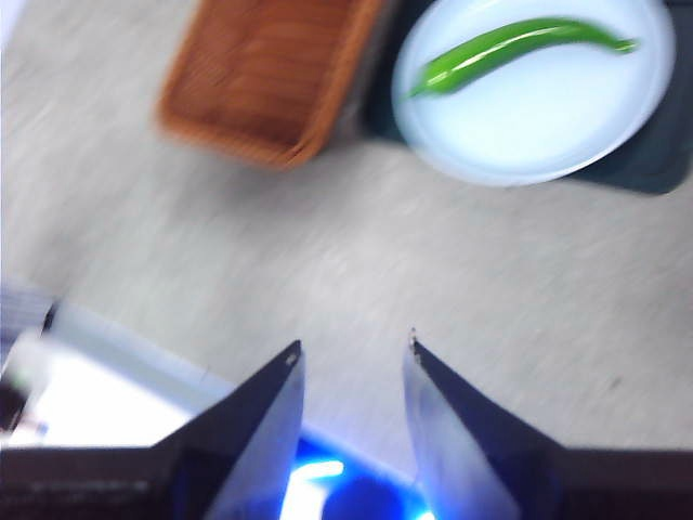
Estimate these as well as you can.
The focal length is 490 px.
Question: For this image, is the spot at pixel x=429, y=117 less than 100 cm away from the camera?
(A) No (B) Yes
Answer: (B)

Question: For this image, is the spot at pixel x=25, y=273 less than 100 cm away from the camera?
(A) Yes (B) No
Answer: (A)

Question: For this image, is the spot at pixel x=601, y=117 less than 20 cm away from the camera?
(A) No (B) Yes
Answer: (A)

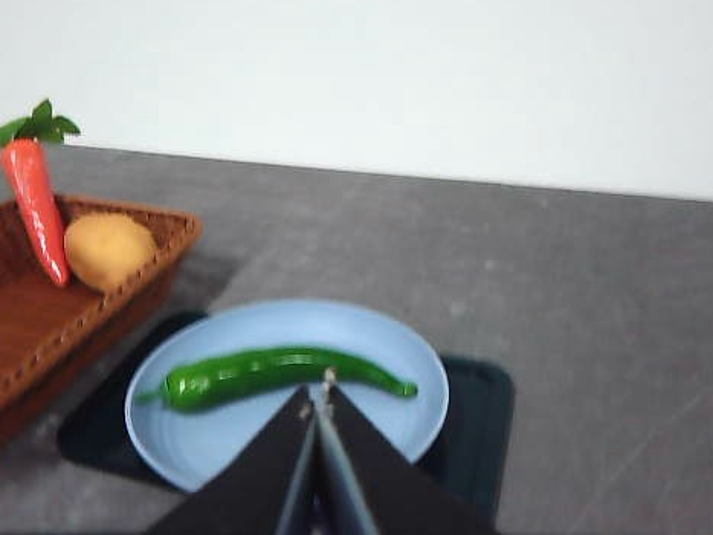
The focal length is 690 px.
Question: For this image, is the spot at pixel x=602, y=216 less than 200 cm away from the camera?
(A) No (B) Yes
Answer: (B)

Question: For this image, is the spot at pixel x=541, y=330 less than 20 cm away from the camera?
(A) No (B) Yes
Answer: (A)

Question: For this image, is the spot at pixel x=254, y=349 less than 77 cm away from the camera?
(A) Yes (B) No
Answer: (A)

